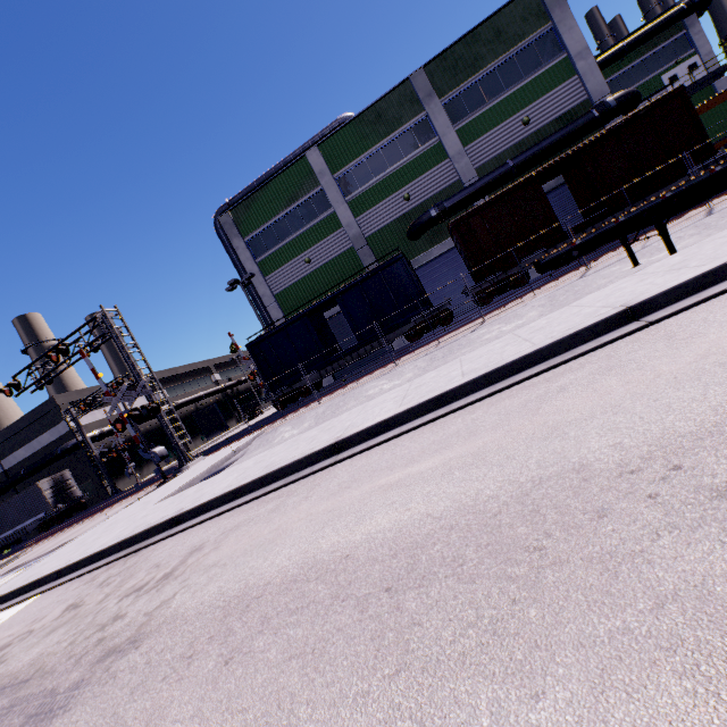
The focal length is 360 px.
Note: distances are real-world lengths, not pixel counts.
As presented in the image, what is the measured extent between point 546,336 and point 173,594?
6403 mm

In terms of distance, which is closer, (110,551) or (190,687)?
(190,687)

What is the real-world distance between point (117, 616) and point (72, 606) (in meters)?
2.52

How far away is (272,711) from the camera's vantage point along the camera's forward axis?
1.98 meters

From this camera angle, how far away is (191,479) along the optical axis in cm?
1325

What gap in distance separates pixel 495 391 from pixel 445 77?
25.0 meters

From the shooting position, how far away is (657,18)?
3203 cm

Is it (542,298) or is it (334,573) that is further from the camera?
(542,298)

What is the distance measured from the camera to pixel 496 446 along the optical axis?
369 centimetres

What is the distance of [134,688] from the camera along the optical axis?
2854mm

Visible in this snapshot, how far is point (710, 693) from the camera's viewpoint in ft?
3.87

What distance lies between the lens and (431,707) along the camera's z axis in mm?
1582

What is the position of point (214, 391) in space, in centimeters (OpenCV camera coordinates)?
(-2116, 394, 5150)

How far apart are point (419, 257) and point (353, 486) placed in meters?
22.0

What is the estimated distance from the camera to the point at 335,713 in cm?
178

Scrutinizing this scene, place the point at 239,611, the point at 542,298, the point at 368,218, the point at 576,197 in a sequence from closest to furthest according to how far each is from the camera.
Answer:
the point at 239,611 < the point at 542,298 < the point at 576,197 < the point at 368,218

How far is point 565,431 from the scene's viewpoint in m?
3.29

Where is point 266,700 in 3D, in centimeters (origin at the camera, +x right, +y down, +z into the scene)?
(-56, 193, 208)

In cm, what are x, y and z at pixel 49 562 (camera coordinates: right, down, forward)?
(-942, 598, 1091)

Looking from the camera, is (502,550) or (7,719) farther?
(7,719)

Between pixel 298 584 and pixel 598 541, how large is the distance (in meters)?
2.34

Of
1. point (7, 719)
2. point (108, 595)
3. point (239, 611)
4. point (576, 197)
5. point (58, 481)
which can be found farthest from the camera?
point (58, 481)

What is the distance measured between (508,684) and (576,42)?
1159 inches
